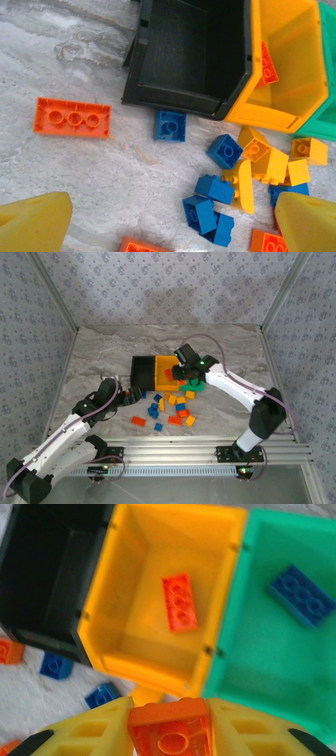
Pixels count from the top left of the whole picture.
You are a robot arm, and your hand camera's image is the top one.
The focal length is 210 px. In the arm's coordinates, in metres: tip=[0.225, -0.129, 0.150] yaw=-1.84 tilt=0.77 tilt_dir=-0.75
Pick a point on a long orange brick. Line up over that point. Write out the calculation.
Long orange brick: pixel (71, 118)
Going straight down, the gripper lands at: (120, 185)
Error right in the picture ≈ -0.052 m
Error up in the picture ≈ 0.064 m
Picture right, in the arm's axes = (cos(yaw), sin(yaw)) = (cos(-1.84), sin(-1.84)) = (-0.266, -0.964)
Picture up, in the arm's axes = (-sin(yaw), cos(yaw)) = (0.964, -0.266)
Move = error right · picture right + error up · picture up = -0.052 · (-0.266, -0.964) + 0.064 · (0.964, -0.266) = (0.076, 0.033) m
Target = tip + move = (0.225, -0.129) + (0.076, 0.033) = (0.301, -0.096) m
Length of the move = √(0.076² + 0.033²) = 0.083 m
Lined up before the move (within 0.02 m)? 0.083 ≥ 0.02, so no
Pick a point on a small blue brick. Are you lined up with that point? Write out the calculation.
Small blue brick: pixel (169, 126)
Going straight down, the gripper lands at: (120, 185)
Error right in the picture ≈ 0.049 m
Error up in the picture ≈ 0.065 m
Picture right, in the arm's axes = (cos(yaw), sin(yaw)) = (cos(-1.84), sin(-1.84)) = (-0.266, -0.964)
Picture up, in the arm's axes = (-sin(yaw), cos(yaw)) = (0.964, -0.266)
Move = error right · picture right + error up · picture up = 0.049 · (-0.266, -0.964) + 0.065 · (0.964, -0.266) = (0.050, -0.065) m
Target = tip + move = (0.225, -0.129) + (0.050, -0.065) = (0.275, -0.194) m
Length of the move = √(0.050² + (-0.065)²) = 0.082 m
Lined up (within 0.02 m)? 0.082 ≥ 0.02, so no
